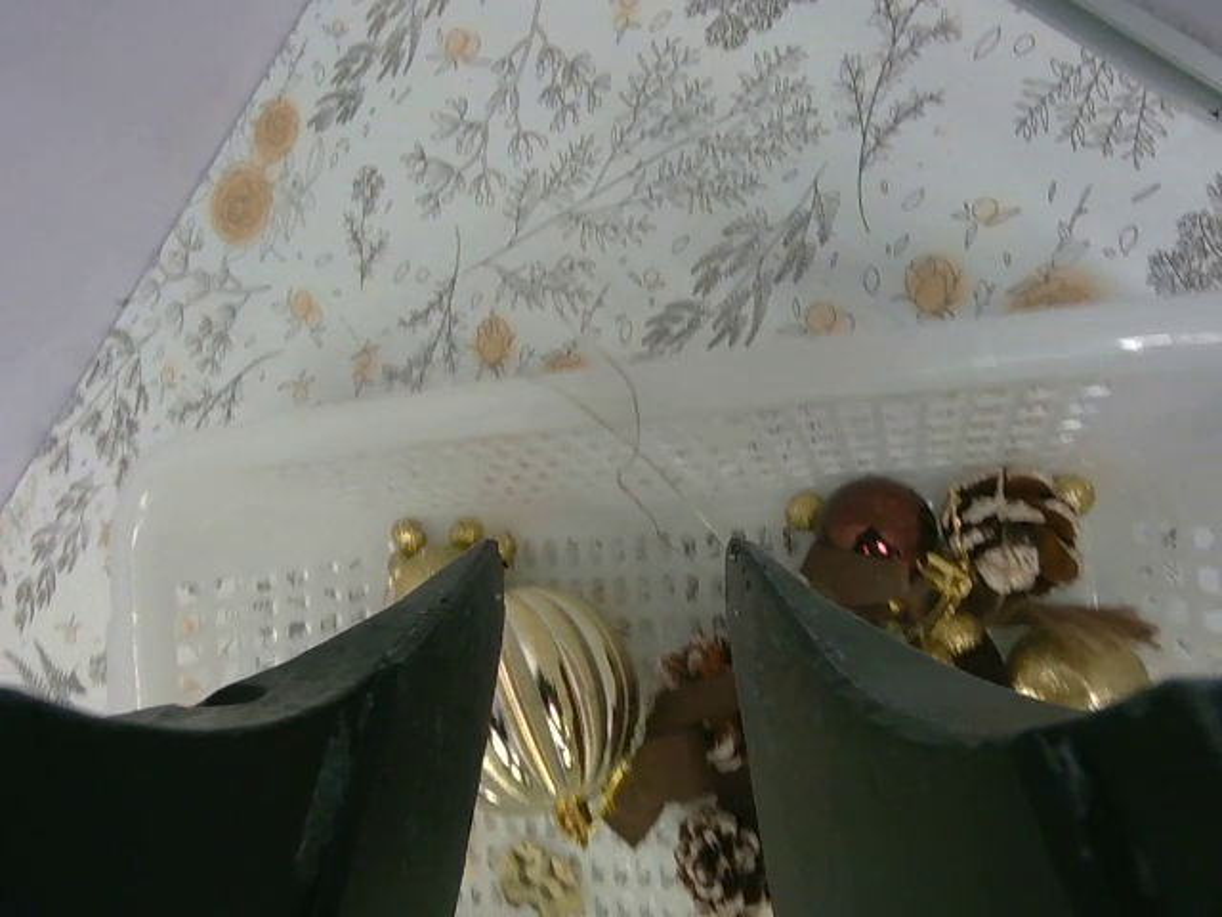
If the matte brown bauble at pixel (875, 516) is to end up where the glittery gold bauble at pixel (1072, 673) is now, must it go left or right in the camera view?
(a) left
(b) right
(b) right
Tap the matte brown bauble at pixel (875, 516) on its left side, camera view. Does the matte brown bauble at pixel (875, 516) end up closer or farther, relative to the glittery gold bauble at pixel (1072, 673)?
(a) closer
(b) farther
(a) closer
